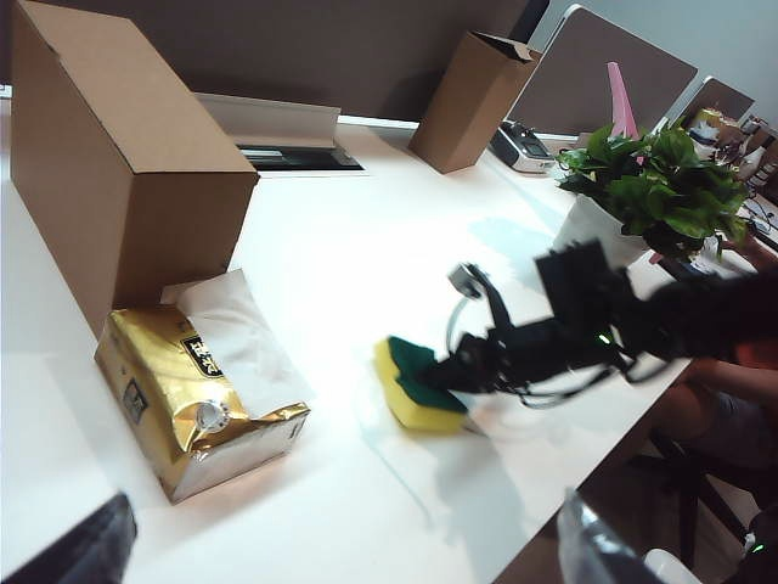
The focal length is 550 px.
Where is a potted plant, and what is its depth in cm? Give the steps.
Pixel: (669, 197)
Edges: (589, 139), (741, 239)
Apparent size = sqrt((741 - 589)^2 + (239 - 139)^2) = 182 px
Physical size: about 28.4 cm
Depth = focal length * physical size / apparent size = 550 * 28.4 / 182 = 85.8 cm
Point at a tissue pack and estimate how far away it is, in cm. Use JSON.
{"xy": [198, 437], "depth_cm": 36.3}
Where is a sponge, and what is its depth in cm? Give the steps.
Pixel: (419, 406)
Edges: (387, 338), (441, 431)
Apparent size = sqrt((441 - 387)^2 + (431 - 338)^2) = 108 px
Physical size: about 10.7 cm
Depth = focal length * physical size / apparent size = 550 * 10.7 / 108 = 54.5 cm
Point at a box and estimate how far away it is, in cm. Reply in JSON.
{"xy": [134, 185], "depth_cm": 35.2}
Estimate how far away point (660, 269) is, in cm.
125.5
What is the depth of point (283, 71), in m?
0.846
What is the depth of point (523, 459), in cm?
57.4
